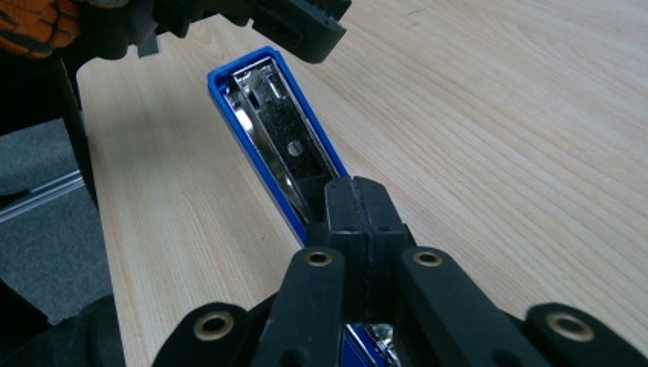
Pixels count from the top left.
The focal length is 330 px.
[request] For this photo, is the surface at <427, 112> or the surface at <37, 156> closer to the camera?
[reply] The surface at <427, 112>.
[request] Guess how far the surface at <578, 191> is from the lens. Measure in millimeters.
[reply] 180 millimetres.
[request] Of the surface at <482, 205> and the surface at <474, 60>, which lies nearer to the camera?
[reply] The surface at <482, 205>.
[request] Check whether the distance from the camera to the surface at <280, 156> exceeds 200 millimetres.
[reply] No.
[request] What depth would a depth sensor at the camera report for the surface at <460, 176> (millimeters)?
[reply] 196 millimetres.
